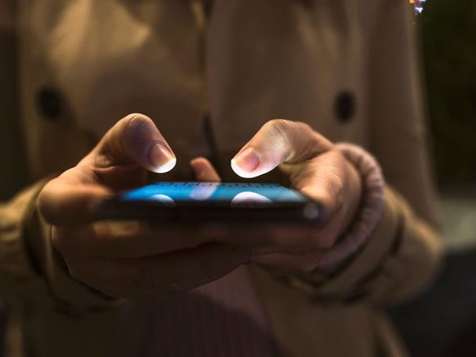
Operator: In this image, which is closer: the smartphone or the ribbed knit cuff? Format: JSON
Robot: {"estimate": "smartphone"}
